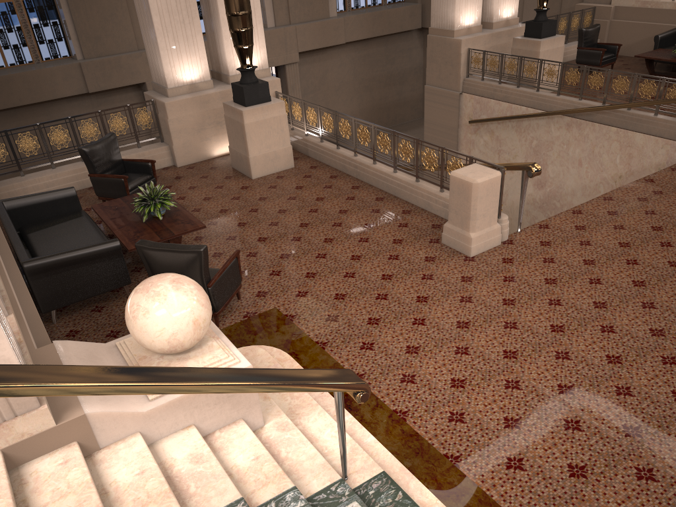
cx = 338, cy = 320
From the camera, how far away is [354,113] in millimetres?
19048

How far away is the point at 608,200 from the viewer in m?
6.95

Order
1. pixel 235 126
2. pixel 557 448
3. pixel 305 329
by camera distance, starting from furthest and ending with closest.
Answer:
pixel 235 126 → pixel 305 329 → pixel 557 448

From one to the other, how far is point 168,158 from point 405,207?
4094 mm

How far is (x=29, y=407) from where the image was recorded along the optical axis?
2.86 metres

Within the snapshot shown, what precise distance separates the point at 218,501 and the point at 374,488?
988 mm

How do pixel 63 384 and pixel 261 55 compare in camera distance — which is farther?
pixel 261 55

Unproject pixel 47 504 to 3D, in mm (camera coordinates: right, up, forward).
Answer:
(-1358, -861, 2716)

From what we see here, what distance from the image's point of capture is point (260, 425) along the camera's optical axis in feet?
12.4

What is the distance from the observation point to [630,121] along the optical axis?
894 centimetres

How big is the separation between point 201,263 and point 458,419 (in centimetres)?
242

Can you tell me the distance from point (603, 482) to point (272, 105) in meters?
6.51

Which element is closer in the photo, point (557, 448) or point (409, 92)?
point (557, 448)

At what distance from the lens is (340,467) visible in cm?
365

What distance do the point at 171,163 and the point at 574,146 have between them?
6.67 m

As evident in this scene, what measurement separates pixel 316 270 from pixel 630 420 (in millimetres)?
3260

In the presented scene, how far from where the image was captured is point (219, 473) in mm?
3125

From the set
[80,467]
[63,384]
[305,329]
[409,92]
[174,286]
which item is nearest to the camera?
[63,384]

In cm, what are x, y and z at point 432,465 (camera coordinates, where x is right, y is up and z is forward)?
(62, -95, 380)

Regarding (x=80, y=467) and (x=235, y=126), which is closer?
(x=80, y=467)

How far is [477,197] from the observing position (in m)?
5.73

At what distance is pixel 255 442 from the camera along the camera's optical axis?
3470 millimetres

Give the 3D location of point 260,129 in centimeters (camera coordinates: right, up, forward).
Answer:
(-108, 267, 811)
